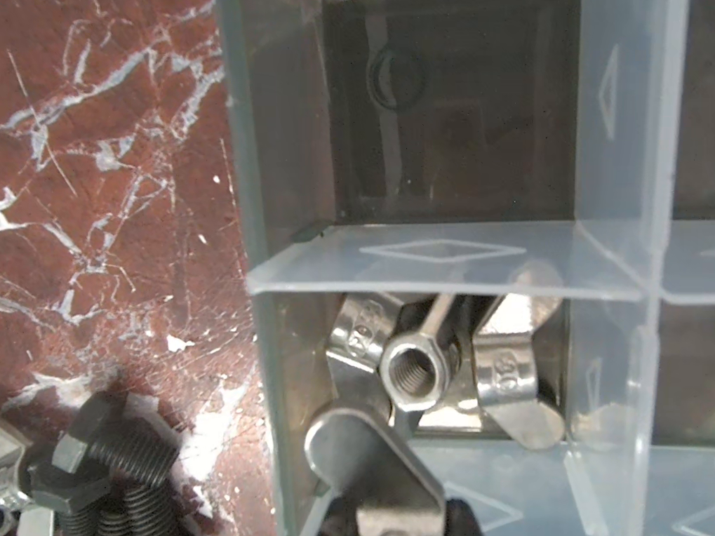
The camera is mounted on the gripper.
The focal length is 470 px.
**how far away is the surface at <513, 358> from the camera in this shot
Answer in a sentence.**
The surface at <513, 358> has a depth from the camera of 12.4 centimetres.

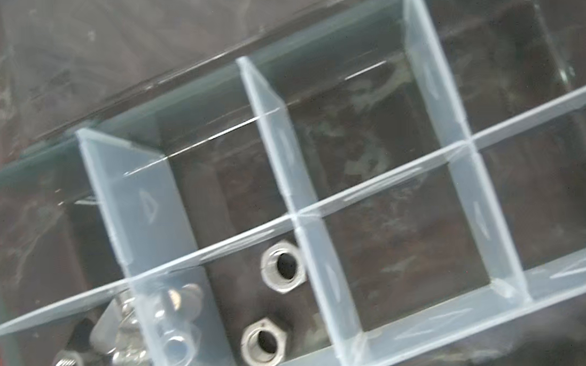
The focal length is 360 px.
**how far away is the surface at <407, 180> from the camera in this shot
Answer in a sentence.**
The surface at <407, 180> has a depth from the camera of 18.6 centimetres.

